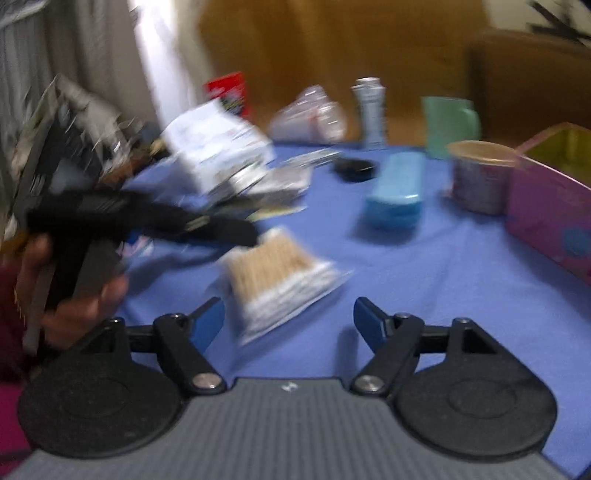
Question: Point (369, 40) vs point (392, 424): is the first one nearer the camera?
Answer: No

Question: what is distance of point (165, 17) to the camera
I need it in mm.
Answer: Point (165, 17) sits about 636 mm away.

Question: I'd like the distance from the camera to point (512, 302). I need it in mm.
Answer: It's about 122 mm away.

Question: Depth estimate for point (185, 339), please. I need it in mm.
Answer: Roughly 70 mm from the viewpoint.

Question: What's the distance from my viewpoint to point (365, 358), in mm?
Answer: 127 mm.

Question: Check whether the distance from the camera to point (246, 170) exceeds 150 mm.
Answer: Yes

